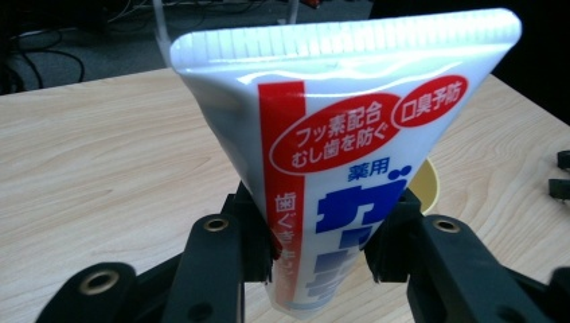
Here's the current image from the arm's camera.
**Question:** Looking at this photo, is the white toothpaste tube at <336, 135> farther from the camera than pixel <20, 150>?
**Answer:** No.

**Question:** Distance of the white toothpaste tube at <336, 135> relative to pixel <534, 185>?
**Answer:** 44 cm

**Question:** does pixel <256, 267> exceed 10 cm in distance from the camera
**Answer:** No.

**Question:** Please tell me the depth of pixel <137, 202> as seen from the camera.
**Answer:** 27 cm.

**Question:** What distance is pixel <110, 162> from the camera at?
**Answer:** Roughly 30 cm.

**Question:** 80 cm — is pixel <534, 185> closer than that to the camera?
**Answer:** Yes.

